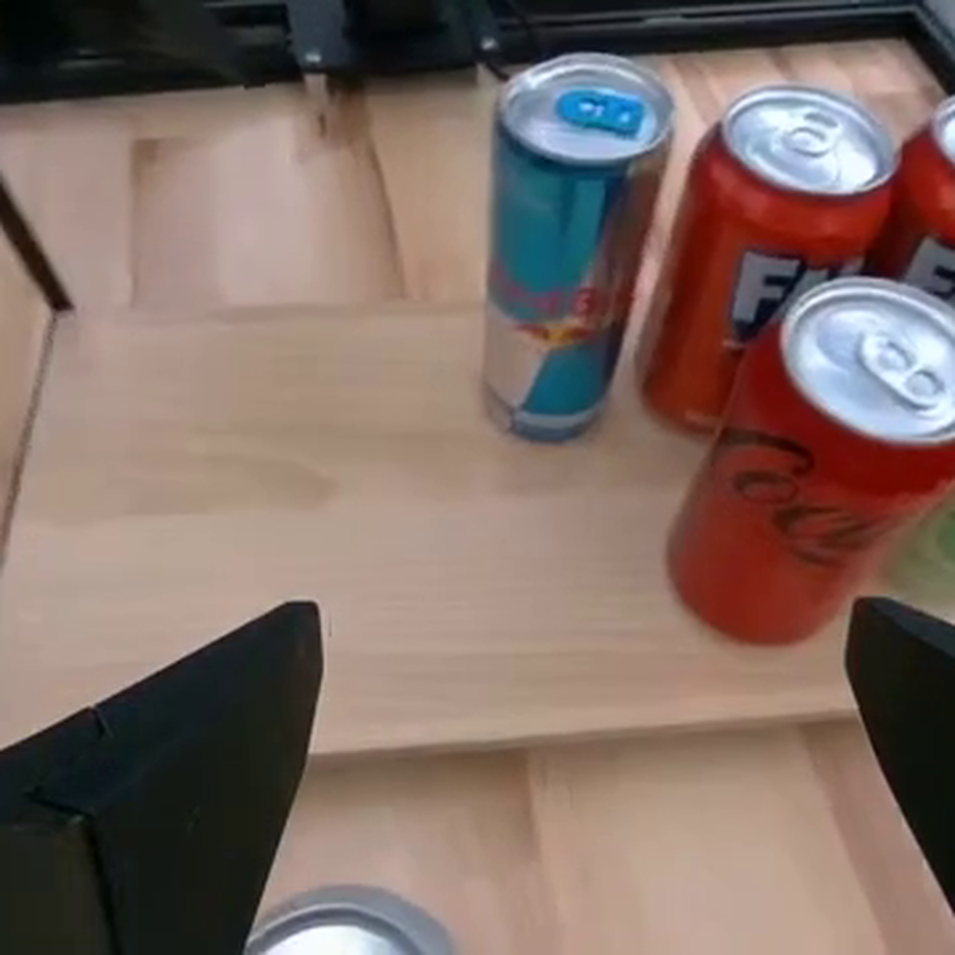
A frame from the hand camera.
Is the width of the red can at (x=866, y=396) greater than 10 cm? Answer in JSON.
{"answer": false}
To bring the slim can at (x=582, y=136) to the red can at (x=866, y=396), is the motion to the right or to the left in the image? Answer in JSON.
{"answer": "right"}
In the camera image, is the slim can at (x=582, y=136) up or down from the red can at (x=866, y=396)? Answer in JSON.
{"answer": "up"}
